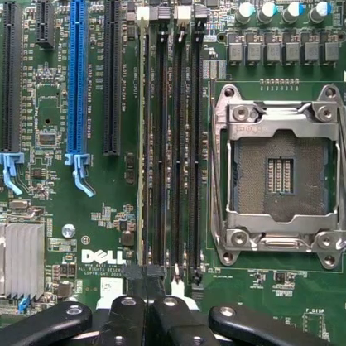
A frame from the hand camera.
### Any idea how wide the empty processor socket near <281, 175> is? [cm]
4.9 cm

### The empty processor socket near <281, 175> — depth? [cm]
18.6 cm

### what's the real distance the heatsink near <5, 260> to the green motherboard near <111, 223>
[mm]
66 mm

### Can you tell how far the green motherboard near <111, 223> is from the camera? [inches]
7.7 in

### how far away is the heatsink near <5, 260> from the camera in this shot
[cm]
19.2 cm

